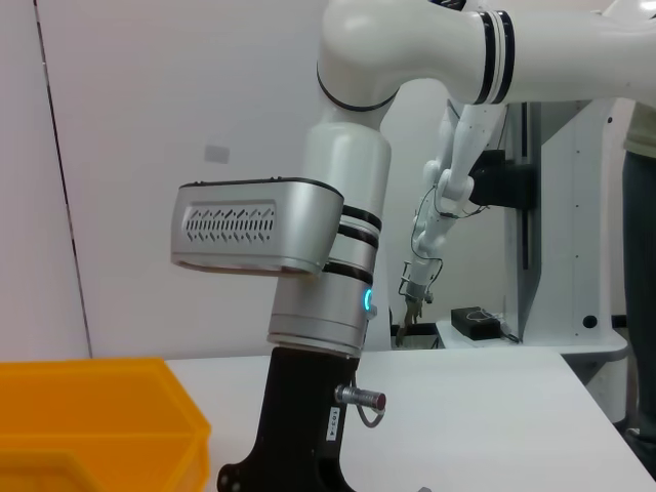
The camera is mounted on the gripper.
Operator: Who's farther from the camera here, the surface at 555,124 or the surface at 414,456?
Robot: the surface at 555,124
